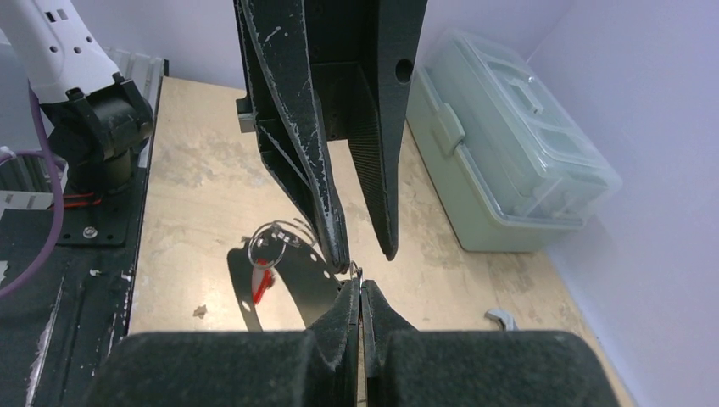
- Compare the spot at (107, 206) with the spot at (93, 124): which one is closer to the camera? Answer in JSON.
- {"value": "spot at (93, 124)"}
- Judging from the image, how far is the spot at (474, 69) from the spot at (93, 124) (cm)? Roughly is fine. Answer in JSON.
- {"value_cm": 58}
- Checking: how far is the spot at (95, 122) from my camera right now (cm)? Roughly is fine. Answer in JSON.
- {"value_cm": 36}
- Looking at this photo, is the spot at (554, 212) or the spot at (52, 59) farther from where the picture was taken? Answer in JSON.
- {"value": "spot at (554, 212)"}
- camera distance: the spot at (474, 69) less than the spot at (104, 329)? Answer in JSON.
- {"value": false}
- what's the real distance the spot at (95, 122) to the spot at (104, 329)
Answer in cm. Roughly is fine. Answer in JSON.
- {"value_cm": 21}
